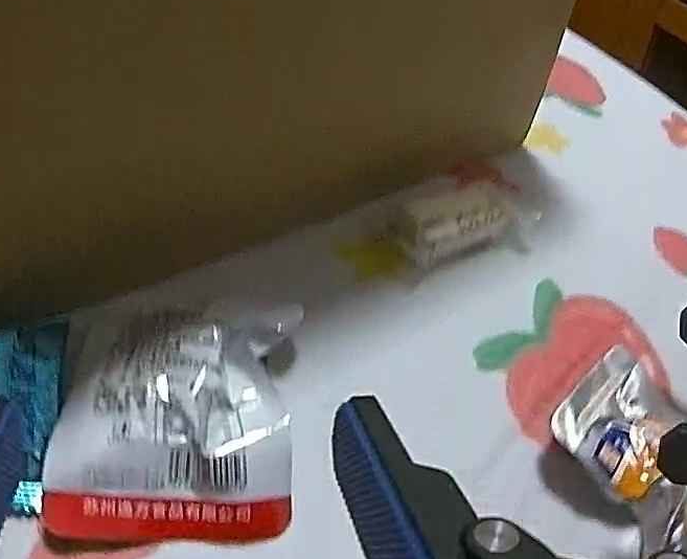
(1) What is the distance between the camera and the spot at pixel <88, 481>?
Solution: Approximately 0.152 m
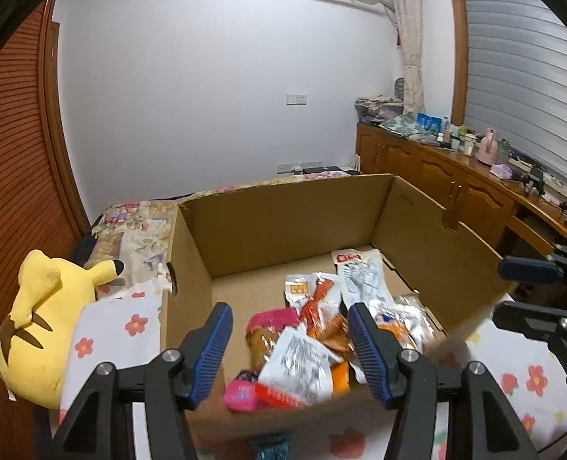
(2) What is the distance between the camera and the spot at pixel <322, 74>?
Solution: Approximately 1.708 m
